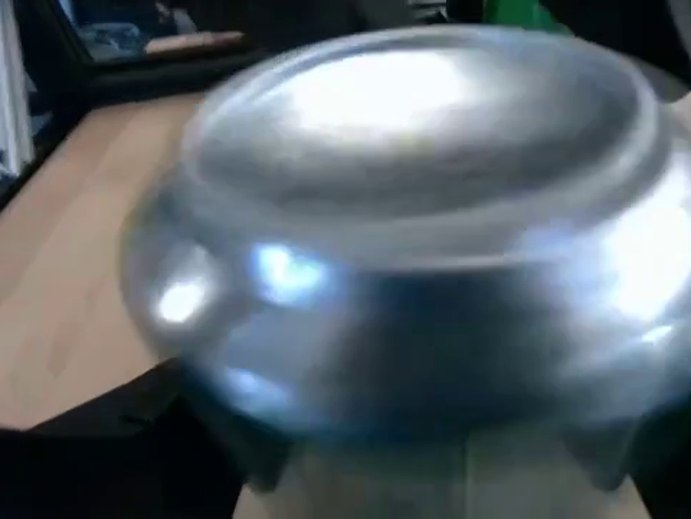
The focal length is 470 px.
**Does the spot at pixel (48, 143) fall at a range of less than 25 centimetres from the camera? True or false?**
False

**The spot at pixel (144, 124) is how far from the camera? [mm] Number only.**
392

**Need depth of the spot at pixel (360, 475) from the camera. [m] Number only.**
0.071

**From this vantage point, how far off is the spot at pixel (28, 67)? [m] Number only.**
0.393

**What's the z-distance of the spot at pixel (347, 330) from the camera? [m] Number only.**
0.064

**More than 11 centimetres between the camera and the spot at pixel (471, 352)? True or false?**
False

